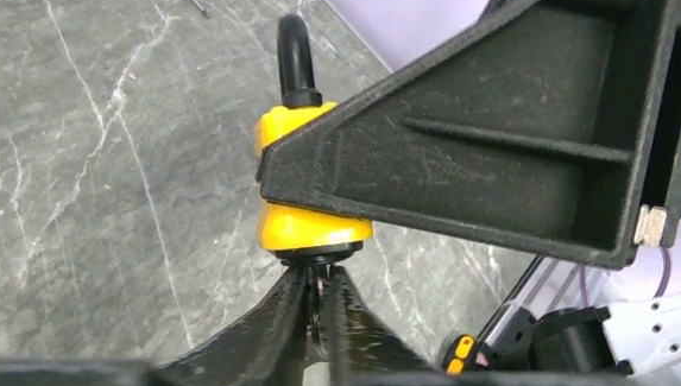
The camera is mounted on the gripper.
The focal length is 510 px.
(1) Out of the spot at [346, 228] and the spot at [112, 177], which is closer in?
Solution: the spot at [346, 228]
(2) Would you say the spot at [624, 38] or the spot at [649, 337] is farther from the camera?
Solution: the spot at [649, 337]
(3) The spot at [663, 11] vs the spot at [172, 198]: is the first one nearer the camera?
Solution: yes
(4) Find the depth of the spot at [631, 45]. (in centimeters)
Solution: around 11.4 cm
(5) How far are the spot at [663, 11] and the spot at [346, 228] from each other (centimeters)?
Solution: around 8.3 cm
(6) how far is the spot at [172, 198] from the spot at [649, 337] in real life
(in centimeters)
Solution: around 43.4 cm
